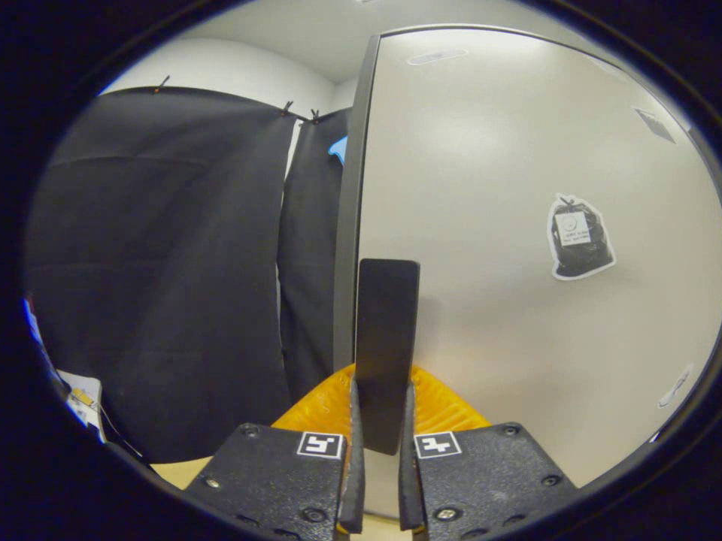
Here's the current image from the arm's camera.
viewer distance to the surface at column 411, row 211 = 5.7 in
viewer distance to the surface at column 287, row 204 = 39.6 in
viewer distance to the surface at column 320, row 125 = 37.6 in
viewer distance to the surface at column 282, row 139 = 36.6 in
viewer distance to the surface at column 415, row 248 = 5.6 in
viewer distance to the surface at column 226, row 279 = 31.0 in
